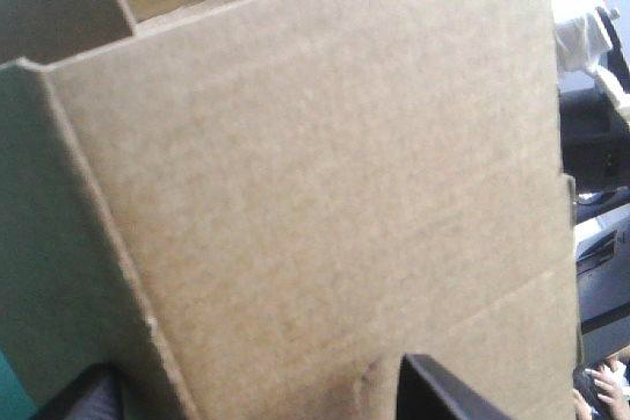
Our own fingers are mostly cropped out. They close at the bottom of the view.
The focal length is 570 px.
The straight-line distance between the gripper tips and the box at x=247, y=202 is 4.3 cm.
